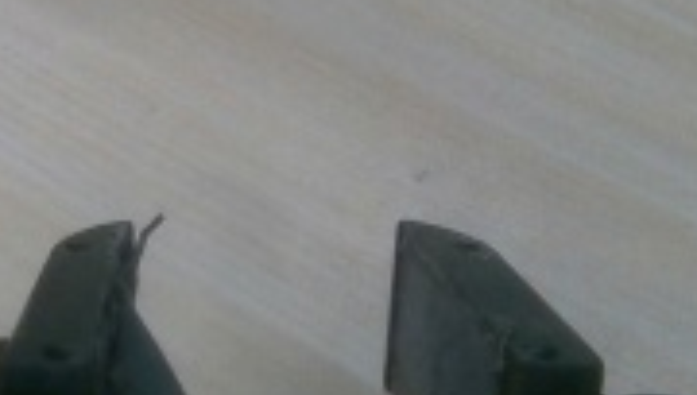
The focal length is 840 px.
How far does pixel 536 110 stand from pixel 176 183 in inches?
2.67

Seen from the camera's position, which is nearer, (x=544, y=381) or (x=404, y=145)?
(x=544, y=381)

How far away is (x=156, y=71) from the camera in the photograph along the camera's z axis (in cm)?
16.3

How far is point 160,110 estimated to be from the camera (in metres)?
0.160

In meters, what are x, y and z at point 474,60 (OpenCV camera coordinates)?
(0.023, -0.026, 0.167)

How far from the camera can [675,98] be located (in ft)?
0.548

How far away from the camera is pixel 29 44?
16.3 cm

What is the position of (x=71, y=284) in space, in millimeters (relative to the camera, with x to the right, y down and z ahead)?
(-29, 9, 84)

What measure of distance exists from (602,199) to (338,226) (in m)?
0.046

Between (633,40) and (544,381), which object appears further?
(633,40)

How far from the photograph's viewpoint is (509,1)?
0.172 metres

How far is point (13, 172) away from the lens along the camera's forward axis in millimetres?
154

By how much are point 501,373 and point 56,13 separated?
0.126 meters

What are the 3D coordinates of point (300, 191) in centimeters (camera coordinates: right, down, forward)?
(-0.9, -0.1, 15.6)

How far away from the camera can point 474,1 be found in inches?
6.75

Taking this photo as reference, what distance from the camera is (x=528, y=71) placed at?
0.167 meters

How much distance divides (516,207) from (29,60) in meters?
0.098

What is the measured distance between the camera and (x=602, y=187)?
0.160 meters

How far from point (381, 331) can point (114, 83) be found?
70 mm

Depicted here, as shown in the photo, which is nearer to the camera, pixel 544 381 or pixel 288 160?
pixel 544 381

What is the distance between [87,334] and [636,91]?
0.123 meters
